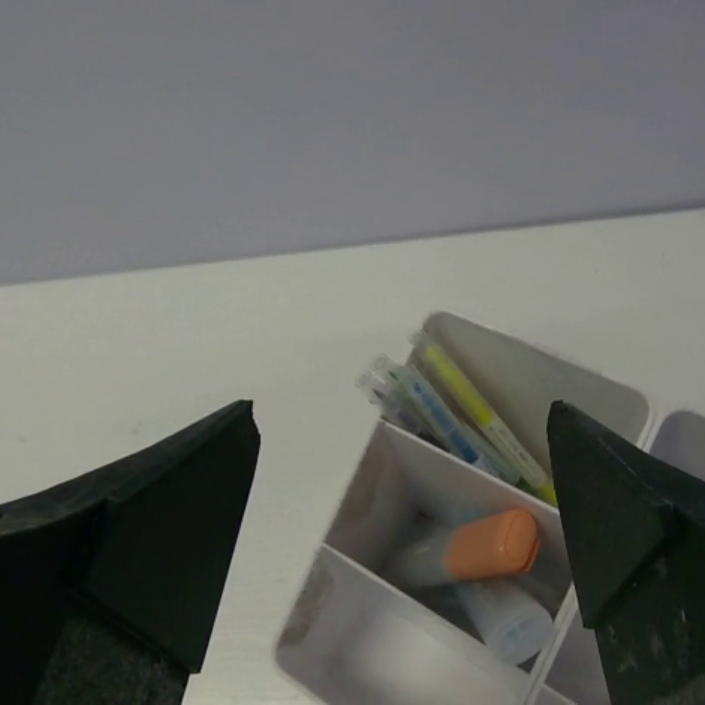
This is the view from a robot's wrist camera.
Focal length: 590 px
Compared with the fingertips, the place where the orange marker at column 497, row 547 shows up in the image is lower.
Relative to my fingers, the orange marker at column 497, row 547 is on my right.
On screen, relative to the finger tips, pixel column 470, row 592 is lower.
